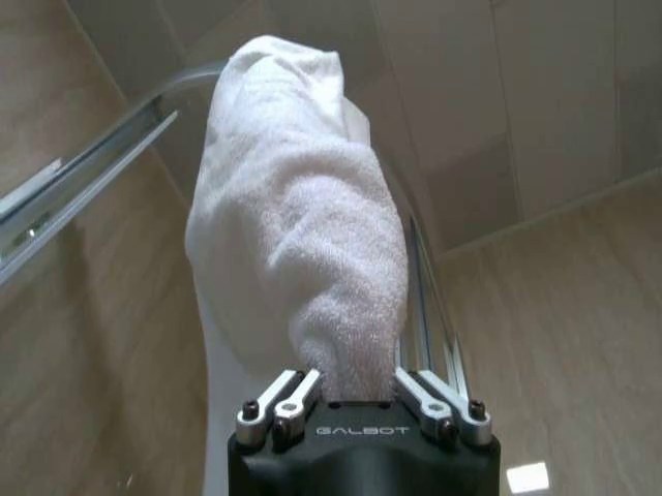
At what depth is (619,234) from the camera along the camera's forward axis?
1.041 meters

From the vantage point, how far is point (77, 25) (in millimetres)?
1099

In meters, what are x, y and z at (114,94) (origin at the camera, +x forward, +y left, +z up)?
(1.176, 0.772, 0.406)

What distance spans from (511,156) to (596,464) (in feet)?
2.329

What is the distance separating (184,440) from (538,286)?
1212mm

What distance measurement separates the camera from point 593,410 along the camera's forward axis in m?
0.794

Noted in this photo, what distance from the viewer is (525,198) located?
1.192 m

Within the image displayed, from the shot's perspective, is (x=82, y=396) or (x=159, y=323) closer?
(x=82, y=396)

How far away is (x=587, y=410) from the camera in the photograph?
80.4 centimetres

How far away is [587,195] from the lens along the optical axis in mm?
1167

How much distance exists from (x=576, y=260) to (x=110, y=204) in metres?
1.486

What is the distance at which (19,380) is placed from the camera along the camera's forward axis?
2.512 feet

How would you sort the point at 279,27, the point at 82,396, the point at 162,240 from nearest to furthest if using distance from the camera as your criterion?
the point at 82,396 → the point at 279,27 → the point at 162,240

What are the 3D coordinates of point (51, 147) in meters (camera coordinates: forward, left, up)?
(0.945, 0.798, 0.215)

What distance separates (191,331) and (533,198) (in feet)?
4.218

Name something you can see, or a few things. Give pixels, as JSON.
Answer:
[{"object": "white terry towel", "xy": [300, 226]}]

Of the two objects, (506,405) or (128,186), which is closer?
(506,405)

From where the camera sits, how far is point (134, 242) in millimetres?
1120
